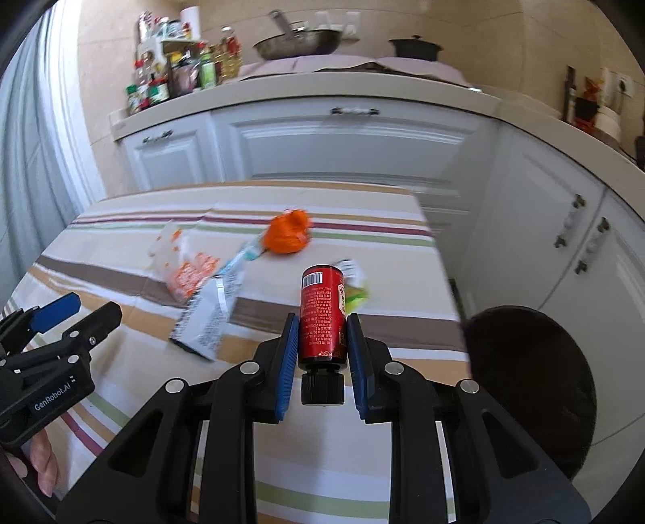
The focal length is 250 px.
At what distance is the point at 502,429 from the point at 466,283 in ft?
2.828

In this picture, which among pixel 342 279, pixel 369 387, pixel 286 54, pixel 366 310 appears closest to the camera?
pixel 369 387

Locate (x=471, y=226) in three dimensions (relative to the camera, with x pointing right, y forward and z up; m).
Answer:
(0.494, 0.725, 0.113)

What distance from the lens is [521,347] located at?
261 millimetres

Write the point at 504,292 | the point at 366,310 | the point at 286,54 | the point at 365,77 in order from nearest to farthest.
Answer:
the point at 366,310 → the point at 365,77 → the point at 504,292 → the point at 286,54

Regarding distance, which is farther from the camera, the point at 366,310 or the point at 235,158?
the point at 235,158

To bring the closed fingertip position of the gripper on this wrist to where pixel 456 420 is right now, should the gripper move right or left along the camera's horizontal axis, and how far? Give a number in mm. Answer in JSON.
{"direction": "right", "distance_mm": 41}

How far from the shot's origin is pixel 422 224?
0.928 feet

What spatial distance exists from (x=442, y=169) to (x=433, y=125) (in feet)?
0.443

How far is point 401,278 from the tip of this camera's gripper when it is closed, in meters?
0.114

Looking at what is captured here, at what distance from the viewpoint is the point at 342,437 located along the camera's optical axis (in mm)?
119

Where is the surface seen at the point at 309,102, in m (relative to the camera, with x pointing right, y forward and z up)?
(-0.034, 0.528, 0.390)

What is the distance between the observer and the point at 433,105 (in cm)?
49.3

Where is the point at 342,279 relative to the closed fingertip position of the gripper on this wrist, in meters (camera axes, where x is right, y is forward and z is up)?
(0.009, 0.005, 0.026)

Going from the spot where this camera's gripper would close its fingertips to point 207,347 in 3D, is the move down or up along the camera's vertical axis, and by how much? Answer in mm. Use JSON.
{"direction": "down", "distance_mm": 22}

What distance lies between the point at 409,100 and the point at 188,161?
2.127 feet

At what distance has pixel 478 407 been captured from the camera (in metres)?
0.054

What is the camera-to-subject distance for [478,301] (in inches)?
26.96

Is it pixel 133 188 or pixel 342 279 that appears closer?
pixel 342 279

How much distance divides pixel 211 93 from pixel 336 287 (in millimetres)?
657

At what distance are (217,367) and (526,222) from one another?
650 mm

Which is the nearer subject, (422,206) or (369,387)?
(369,387)

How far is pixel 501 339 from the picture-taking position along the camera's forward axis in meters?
0.270

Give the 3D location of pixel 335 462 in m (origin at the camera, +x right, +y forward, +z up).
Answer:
(0.007, 0.107, -0.116)

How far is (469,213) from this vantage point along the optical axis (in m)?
0.693

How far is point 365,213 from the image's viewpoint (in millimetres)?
305

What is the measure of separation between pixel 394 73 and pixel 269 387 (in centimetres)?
67.9
